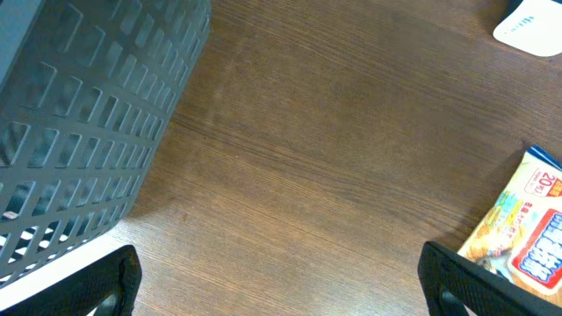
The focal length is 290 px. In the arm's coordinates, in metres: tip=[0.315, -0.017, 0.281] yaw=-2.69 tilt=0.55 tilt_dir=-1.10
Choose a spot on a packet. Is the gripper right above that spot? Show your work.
Packet: pixel (512, 245)
Going straight down, the gripper lands at: (282, 203)
Error right in the image: about 0.299 m
Error up in the image: about -0.050 m
Image right, in the arm's axes = (cos(yaw), sin(yaw)) = (cos(-2.69), sin(-2.69)) = (-0.900, -0.436)
Image up, in the arm's axes = (-sin(yaw), cos(yaw)) = (0.436, -0.900)
Move = error right * image right + error up * image up = 0.299 * (-0.900, -0.436) + (-0.050) * (0.436, -0.900) = (-0.291, -0.085) m
New position = tip + move = (0.315, -0.017) + (-0.291, -0.085) = (0.024, -0.102) m
Length of the move = sqrt((-0.291)^2 + (-0.085)^2) = 0.303 m
Lined up (within 0.02 m)? 0.303 >= 0.02, so no
